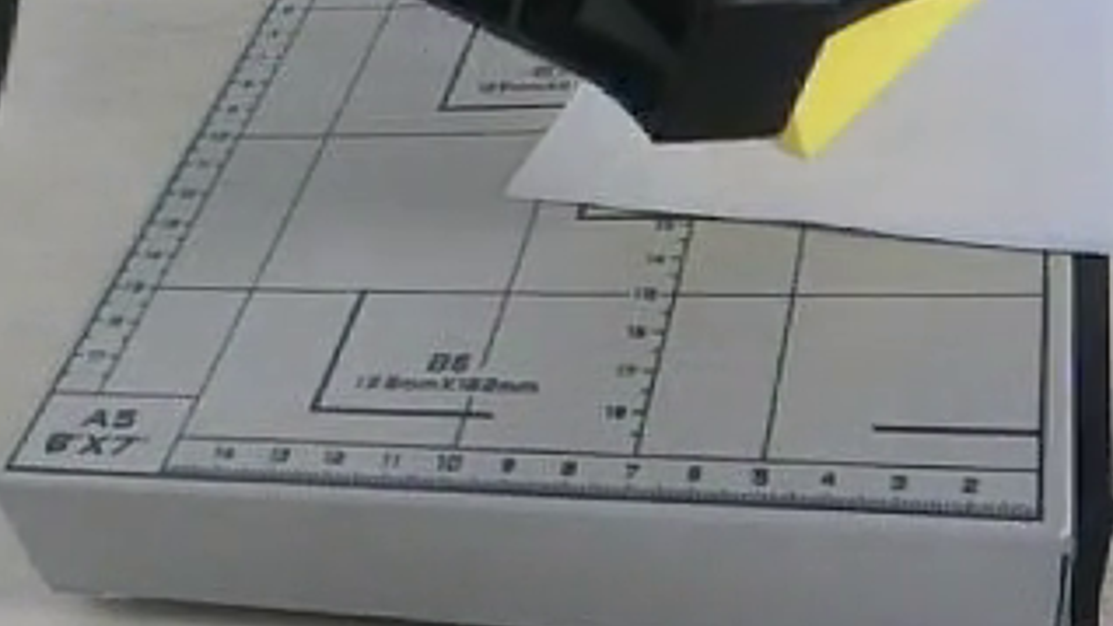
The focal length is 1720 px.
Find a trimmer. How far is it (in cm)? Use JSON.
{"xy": [533, 417], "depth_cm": 28.5}
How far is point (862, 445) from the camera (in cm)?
26.4
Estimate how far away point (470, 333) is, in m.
0.303
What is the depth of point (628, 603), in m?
0.281
